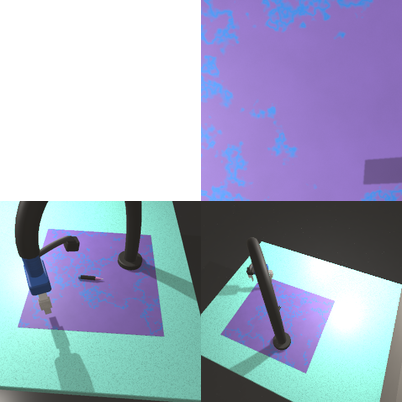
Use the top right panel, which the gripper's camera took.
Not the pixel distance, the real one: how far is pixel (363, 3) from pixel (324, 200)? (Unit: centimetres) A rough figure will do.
15 centimetres
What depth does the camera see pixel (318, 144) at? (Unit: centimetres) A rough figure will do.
24 centimetres
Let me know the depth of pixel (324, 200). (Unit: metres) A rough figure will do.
0.24 metres
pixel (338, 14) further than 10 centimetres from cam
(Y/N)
Y
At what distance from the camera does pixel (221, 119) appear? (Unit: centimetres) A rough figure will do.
25 centimetres
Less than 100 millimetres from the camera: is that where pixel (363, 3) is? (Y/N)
N
